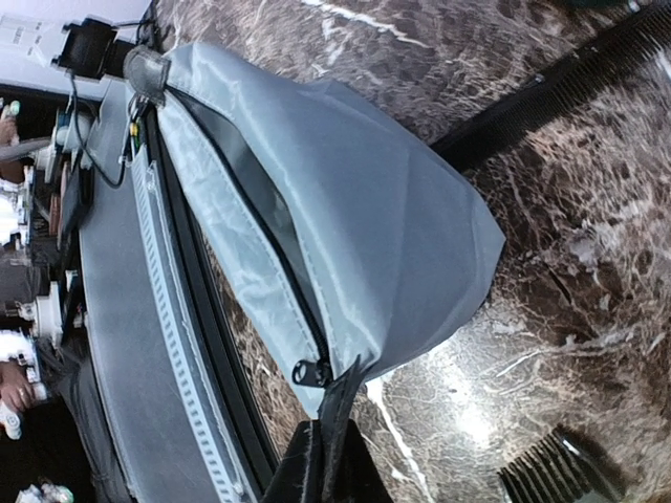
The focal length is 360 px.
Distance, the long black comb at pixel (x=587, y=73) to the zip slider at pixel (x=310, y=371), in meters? ~0.171 meters
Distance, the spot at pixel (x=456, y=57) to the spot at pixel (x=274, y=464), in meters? ~0.308 meters
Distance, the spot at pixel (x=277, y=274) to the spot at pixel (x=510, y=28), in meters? ~0.167 meters
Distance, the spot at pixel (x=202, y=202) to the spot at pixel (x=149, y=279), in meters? ~0.290 meters
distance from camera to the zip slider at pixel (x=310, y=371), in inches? ~4.0 inches
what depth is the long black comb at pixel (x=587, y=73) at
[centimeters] ~12.0 centimeters
